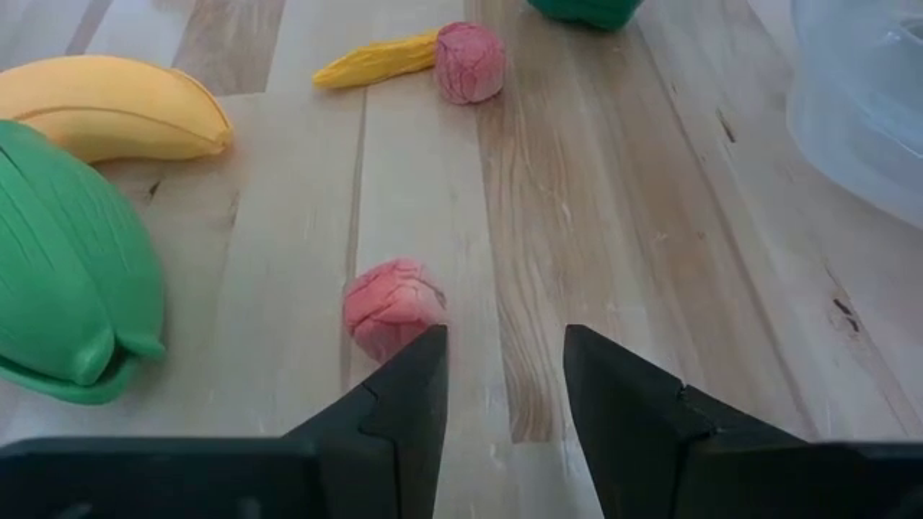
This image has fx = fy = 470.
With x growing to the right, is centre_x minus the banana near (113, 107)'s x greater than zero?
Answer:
Yes.
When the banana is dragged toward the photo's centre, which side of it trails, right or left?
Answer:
Left.
